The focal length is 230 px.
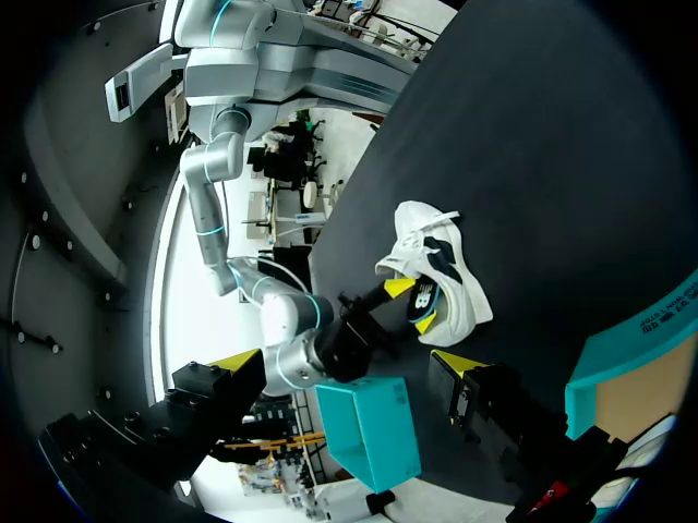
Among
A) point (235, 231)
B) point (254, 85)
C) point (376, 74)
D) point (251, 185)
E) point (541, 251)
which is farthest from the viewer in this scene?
point (251, 185)

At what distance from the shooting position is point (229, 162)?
51.4 centimetres

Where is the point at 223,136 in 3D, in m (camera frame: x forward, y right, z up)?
(0.513, -0.355, 0.375)

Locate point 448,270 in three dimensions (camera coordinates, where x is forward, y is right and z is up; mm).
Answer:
(325, 154, -5)

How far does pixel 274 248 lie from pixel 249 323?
1.469 m

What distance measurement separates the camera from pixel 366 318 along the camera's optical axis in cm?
32.7

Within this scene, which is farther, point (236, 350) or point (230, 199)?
point (230, 199)

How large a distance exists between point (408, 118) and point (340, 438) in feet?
3.440

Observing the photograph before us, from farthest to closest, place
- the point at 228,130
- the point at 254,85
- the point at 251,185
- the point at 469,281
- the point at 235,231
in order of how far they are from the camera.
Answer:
the point at 251,185
the point at 235,231
the point at 228,130
the point at 254,85
the point at 469,281

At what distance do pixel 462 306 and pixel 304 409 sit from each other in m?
3.251

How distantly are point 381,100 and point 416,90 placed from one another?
382mm

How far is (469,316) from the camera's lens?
30.5cm

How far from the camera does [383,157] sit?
1.902ft

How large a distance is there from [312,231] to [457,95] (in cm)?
372.9

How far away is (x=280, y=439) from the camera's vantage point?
1.881m

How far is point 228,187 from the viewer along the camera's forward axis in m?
3.820

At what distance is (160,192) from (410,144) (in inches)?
164.22

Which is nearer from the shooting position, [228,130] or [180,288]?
[228,130]

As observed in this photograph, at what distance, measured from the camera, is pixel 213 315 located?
285.4 cm

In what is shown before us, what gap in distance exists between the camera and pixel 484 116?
280 mm

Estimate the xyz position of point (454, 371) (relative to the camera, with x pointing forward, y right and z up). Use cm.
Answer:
(7.4, 4.1, -3.9)

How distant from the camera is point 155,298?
2.276 meters

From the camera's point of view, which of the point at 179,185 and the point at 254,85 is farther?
the point at 179,185
